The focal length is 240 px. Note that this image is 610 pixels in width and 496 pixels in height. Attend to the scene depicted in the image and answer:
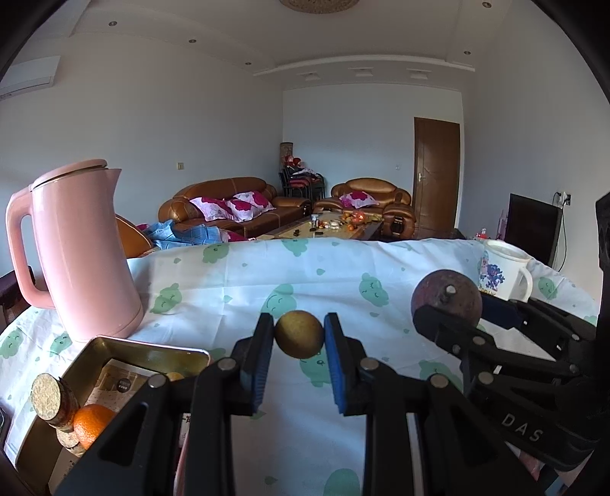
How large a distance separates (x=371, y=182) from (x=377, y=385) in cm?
402.4

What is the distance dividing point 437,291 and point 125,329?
1.123 feet

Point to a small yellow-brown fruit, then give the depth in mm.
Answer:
(299, 340), 111 mm

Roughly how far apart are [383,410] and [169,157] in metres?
3.00

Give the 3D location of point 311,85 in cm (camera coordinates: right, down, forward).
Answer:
(25.4, -350.6, 368.5)

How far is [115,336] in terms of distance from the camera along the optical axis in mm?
221

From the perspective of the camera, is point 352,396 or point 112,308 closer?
point 352,396

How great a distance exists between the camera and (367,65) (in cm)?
264.1

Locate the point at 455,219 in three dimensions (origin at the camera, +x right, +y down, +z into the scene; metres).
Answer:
(2.934, -0.768, 3.590)

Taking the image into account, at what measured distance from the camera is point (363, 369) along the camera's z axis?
0.07 meters

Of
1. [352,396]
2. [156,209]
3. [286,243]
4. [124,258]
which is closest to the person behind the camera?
[352,396]

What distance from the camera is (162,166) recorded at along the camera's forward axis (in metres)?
2.23

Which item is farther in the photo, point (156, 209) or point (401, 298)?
point (156, 209)

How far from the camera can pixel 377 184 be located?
3610mm

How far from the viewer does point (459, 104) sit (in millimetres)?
2757

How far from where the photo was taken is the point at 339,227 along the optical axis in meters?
1.96

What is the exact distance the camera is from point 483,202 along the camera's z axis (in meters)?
2.53

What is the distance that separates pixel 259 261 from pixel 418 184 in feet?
13.88
